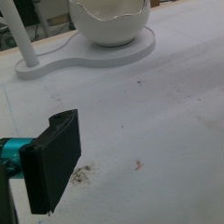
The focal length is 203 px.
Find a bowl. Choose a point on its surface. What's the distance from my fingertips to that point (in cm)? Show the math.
Where the fingertips would meet: at (151, 125), depth ≈ 11.4 cm
Bowl: at (108, 22), depth ≈ 30.4 cm
Forward = object depth − fingertip depth = 30.4 − 11.4 = 19.0 cm
Right of the fingertips ≈ -4.8 cm
Down from the fingertips ≈ -14.2 cm
Straight-line distance = √(forward² + right² + down²) = √(19.0² + (-4.8)² + (-14.2)²) = 24.2 cm
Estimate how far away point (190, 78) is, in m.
0.30
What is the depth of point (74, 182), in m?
0.18
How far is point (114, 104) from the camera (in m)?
0.27
